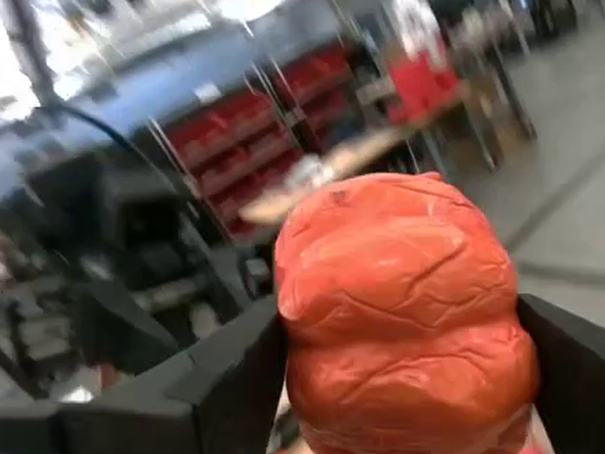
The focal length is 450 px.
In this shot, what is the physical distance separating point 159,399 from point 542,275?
2.375m

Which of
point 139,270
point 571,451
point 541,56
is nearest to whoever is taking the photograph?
point 571,451

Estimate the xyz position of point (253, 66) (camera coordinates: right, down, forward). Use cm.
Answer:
(-52.0, -174.6, 495.0)

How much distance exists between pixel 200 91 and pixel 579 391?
4.935m

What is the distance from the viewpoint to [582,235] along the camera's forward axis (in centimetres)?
216.9

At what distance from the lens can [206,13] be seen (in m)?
4.764

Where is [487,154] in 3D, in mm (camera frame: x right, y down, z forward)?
(1539, -605, 3533)

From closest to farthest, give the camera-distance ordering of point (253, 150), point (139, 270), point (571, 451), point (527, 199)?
point (571, 451)
point (139, 270)
point (527, 199)
point (253, 150)

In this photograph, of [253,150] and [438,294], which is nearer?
[438,294]

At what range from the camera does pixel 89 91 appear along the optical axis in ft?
15.040

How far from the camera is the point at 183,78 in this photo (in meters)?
4.809

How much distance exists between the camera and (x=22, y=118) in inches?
177.30

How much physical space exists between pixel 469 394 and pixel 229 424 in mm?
43

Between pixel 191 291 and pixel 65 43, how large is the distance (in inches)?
189.90

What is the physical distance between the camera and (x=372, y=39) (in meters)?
5.103

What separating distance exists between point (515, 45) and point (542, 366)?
6.366 meters

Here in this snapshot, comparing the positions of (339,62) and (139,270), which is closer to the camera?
(139,270)

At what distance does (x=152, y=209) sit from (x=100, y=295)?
0.070m

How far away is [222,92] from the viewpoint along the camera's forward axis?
4.555 metres

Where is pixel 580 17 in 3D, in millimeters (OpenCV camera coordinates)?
(3405, -2579, 5068)

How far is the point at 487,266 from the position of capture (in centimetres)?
8.7

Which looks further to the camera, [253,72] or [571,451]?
[253,72]

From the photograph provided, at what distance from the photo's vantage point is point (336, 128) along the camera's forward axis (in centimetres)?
364.5
